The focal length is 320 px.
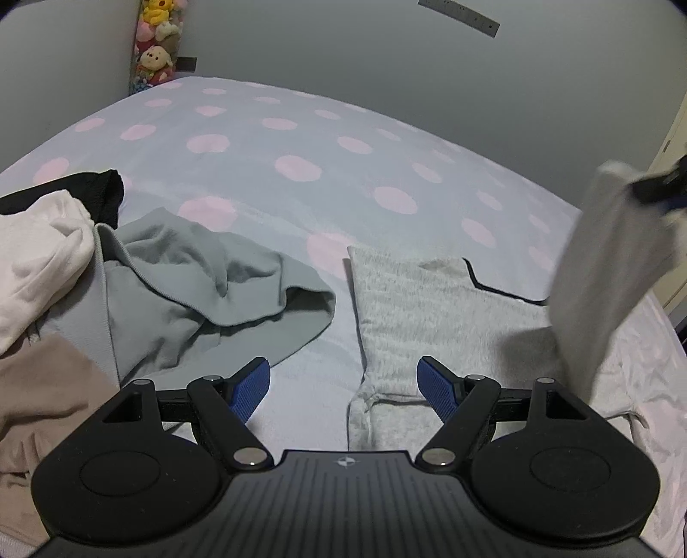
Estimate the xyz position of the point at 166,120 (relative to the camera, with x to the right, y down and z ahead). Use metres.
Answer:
(-0.297, -0.274, 0.411)

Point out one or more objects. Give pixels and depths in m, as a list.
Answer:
- dotted bed (300, 141): 0.474 m

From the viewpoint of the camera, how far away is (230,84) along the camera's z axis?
0.63m

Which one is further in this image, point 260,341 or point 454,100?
point 454,100

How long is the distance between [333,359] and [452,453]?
0.17 metres

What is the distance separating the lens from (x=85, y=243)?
0.446ft

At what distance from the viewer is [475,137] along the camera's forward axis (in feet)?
4.32

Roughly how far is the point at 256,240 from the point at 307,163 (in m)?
0.19

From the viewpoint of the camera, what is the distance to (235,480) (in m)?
0.05

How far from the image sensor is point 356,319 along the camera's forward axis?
265 mm

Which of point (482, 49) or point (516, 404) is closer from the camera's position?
point (516, 404)

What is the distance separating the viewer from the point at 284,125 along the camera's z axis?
0.51m

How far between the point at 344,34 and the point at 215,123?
1.06 metres

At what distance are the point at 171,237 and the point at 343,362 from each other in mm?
155

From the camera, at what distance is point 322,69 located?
118.6cm

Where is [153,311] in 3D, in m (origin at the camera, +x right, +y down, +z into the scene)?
(-0.115, 0.015, 0.165)

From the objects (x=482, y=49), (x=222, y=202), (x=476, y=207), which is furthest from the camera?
(x=482, y=49)

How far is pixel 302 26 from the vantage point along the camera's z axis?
1.05 metres
